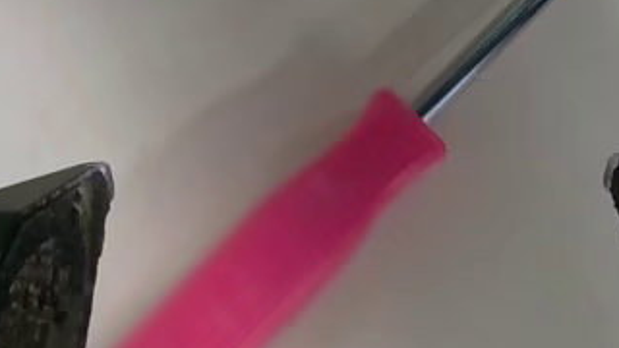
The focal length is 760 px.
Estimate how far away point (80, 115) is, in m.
0.14
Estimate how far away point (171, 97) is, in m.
0.14
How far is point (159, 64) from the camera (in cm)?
14.4
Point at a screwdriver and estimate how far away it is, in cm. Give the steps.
Pixel: (298, 236)
Endpoints: (383, 91), (446, 154)
Size in the image = √((446 − 383)² + (154 − 91)²) = 89 px
True size ≈ 1.6 cm
Depth = focal length × true size ÷ size in the image = 760 × 1.6 ÷ 89 = 13.7 cm
